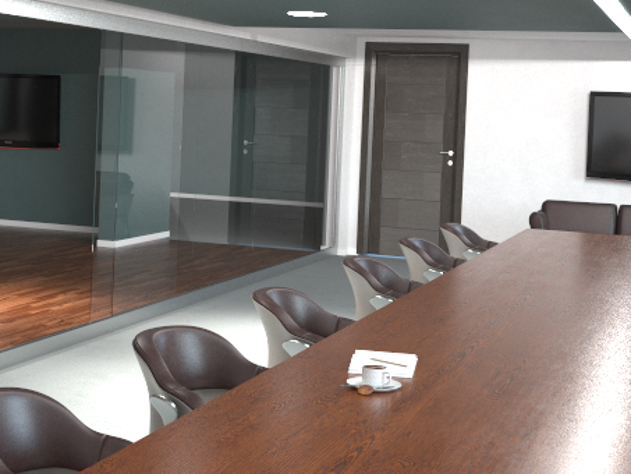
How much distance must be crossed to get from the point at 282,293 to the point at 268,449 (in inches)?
80.4

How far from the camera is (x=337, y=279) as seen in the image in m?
10.7

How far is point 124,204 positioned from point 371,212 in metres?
5.03

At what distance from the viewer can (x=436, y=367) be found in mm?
3681

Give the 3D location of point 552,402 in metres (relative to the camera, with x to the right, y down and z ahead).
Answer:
(0.61, 0.43, 3.32)

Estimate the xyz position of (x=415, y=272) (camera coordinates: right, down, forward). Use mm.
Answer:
(532, 186, 6699)

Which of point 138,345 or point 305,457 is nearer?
point 305,457

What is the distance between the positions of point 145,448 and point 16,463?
1.30ft

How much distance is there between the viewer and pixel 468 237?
26.3 ft

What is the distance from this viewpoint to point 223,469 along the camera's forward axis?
8.35 ft

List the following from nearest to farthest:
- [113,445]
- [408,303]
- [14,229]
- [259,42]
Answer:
[113,445]
[408,303]
[259,42]
[14,229]

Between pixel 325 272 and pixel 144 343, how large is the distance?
24.7 feet

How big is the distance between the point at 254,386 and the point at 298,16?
15.2 ft

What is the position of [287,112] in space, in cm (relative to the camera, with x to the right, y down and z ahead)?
(-24, -109, 1075)

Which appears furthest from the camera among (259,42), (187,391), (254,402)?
(259,42)

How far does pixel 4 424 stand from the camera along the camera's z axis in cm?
285

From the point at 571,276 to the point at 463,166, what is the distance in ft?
20.5

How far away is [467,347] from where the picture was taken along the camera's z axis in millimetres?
4016

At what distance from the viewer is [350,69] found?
12.3m

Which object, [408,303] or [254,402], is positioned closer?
[254,402]

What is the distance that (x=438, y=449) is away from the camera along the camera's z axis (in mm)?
2791

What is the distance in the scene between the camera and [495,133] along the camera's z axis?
12.0 metres
